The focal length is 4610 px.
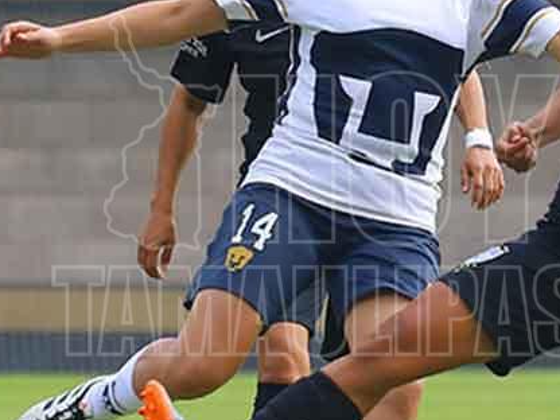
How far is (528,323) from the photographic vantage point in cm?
1119

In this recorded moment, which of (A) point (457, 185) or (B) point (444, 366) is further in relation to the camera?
(A) point (457, 185)

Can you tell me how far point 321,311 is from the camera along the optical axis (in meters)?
14.0

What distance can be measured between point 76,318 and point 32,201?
69.8 inches

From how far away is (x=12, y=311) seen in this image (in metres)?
43.7

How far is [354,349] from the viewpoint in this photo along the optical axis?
1161cm

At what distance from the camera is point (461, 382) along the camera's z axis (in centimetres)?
3854

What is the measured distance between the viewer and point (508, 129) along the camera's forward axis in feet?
39.4

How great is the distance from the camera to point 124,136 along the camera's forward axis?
45.1m

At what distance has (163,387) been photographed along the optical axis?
11.5m

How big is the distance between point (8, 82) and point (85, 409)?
105ft

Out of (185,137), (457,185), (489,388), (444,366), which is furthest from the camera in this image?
(457,185)

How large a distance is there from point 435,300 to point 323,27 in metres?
1.18

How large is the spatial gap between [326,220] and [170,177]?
2025mm

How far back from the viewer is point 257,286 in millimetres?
11759

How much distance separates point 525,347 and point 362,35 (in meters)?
1.20

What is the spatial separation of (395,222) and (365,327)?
12.9 inches

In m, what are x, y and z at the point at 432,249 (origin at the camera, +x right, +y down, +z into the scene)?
(0.41, 0.11, 12.46)

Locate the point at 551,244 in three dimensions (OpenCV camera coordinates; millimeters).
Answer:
(670, 85, 11381)

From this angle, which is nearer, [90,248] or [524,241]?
[524,241]

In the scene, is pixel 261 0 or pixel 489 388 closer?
pixel 261 0

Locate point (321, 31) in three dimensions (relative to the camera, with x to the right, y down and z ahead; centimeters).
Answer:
(11, -47, 1220)

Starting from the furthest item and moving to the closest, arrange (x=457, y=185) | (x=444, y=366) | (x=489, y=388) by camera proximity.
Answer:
(x=457, y=185), (x=489, y=388), (x=444, y=366)
